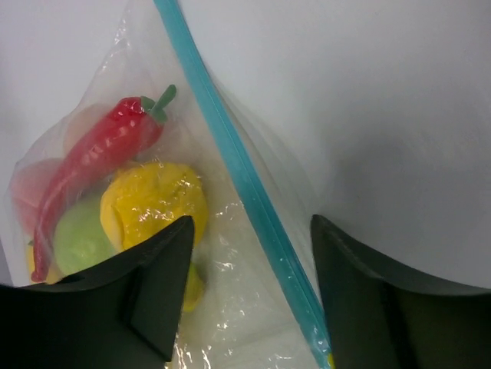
Question: In a Cartesian frame with y pointing up over the image, would subtracting the y of the red chili located at (x=132, y=127) from the y of the blue zip strip give a positive or negative number?
Answer: Negative.

Question: In the image, which direction should the red chili located at (x=132, y=127) be nudged to increase its distance from the blue zip strip, left or right?
Answer: Left.

Question: If the red chili located at (x=132, y=127) slides right in the image, does the sideways gap between it and the blue zip strip get smaller?
Answer: Yes.

Question: For a grab at the centre of this view, which way should the robot correct to get the bag located at (x=108, y=177), left or right?
Answer: Left.

